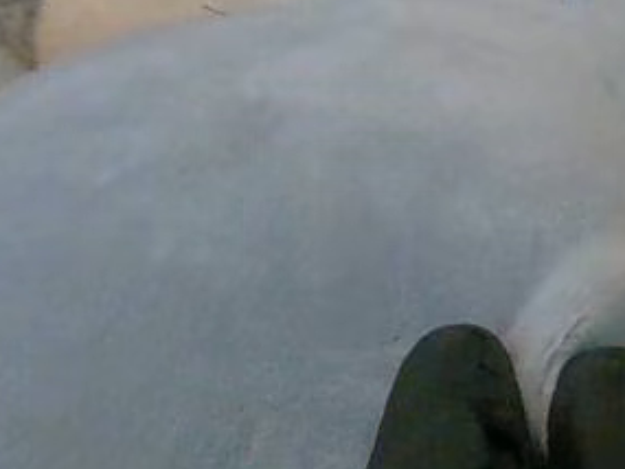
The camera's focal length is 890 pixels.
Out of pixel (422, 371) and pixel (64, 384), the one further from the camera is pixel (64, 384).
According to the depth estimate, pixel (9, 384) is 12.9 cm from the camera.
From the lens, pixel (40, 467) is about 11.5 cm away.
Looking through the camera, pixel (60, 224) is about 15.9 cm away.
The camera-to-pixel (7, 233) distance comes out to 16.1 cm.
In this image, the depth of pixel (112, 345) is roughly 13.0 cm.
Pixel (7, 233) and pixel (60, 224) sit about 1.0 cm from each other.
